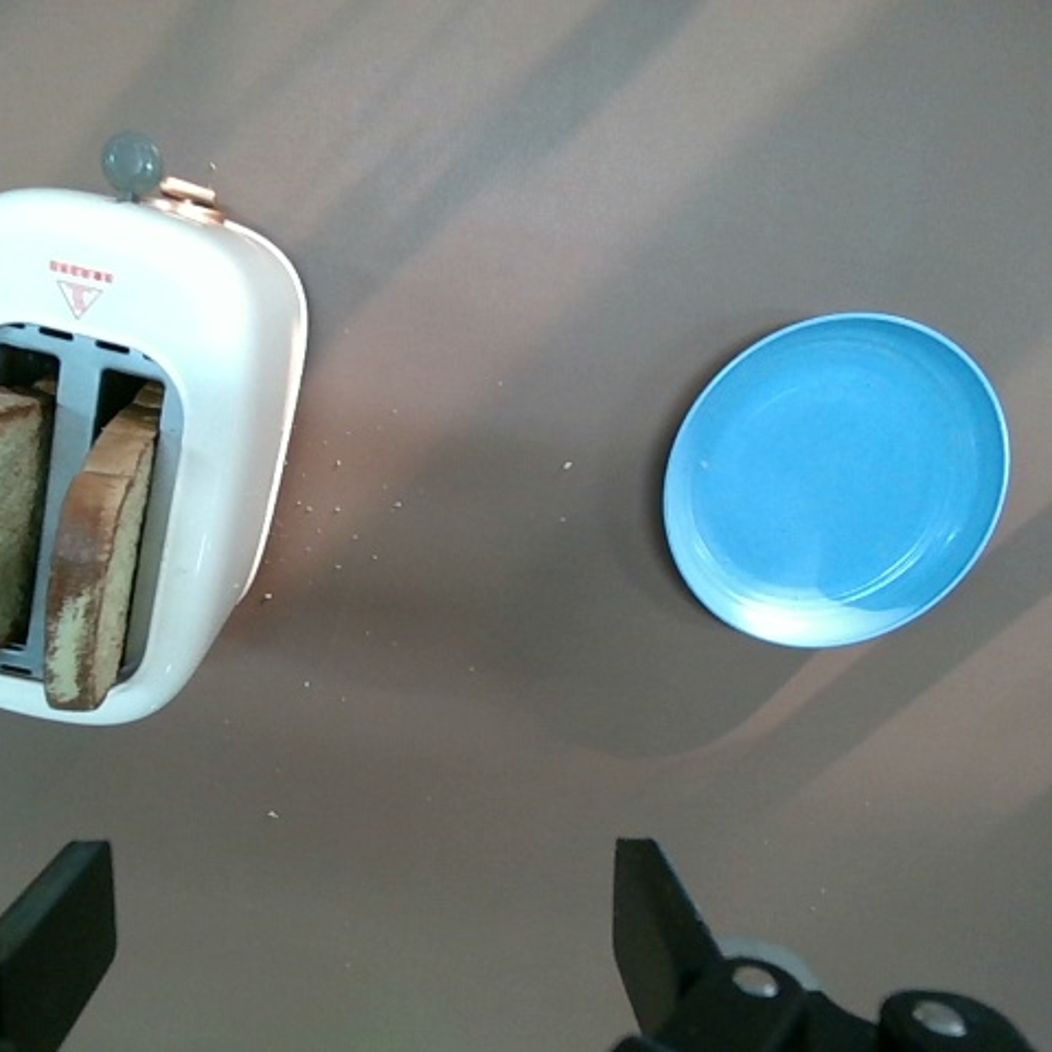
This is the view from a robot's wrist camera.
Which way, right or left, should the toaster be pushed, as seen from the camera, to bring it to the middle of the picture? right
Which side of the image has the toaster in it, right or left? left
